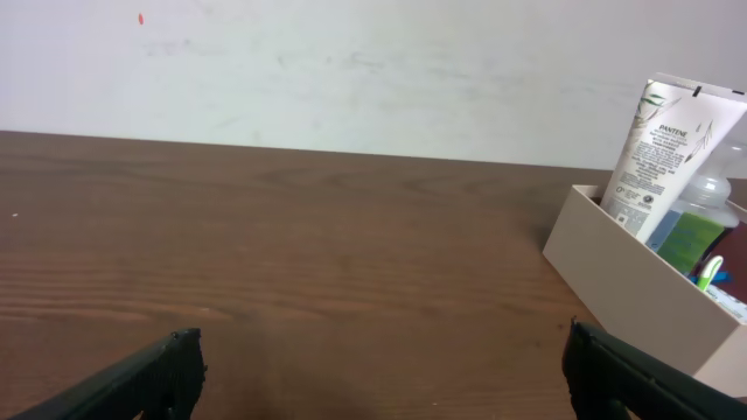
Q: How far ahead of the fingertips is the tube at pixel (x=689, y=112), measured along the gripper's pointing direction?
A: 24.9 centimeters
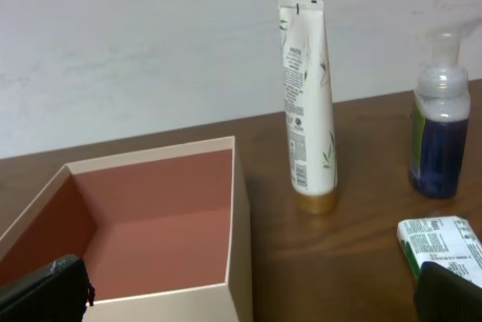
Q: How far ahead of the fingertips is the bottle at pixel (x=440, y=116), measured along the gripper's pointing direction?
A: 22.6 centimeters
